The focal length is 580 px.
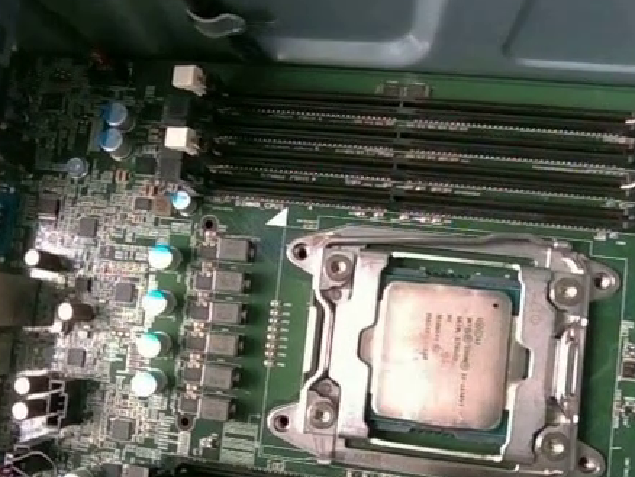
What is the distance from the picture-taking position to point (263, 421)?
180 millimetres

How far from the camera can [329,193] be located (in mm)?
189

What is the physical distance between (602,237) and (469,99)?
0.06 meters

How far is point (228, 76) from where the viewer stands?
199mm

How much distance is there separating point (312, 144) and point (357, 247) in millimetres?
37

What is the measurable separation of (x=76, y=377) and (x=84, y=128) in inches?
3.40

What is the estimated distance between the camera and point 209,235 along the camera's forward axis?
0.19 metres

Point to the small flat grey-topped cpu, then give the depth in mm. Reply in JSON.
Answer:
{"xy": [444, 353], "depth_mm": 172}

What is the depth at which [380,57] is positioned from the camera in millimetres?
193

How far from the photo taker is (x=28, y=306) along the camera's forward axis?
0.19 metres

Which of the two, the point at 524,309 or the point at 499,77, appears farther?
the point at 499,77

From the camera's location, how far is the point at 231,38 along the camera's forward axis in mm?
189

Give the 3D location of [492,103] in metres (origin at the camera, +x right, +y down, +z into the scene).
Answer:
(0.055, -0.042, 0.189)

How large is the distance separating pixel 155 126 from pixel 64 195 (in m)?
0.04

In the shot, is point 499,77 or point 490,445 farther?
point 499,77

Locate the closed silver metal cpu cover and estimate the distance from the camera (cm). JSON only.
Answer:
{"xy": [325, 344], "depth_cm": 17.7}

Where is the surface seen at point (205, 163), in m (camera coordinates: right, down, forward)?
(-0.036, -0.024, 0.185)

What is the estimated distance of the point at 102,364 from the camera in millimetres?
187
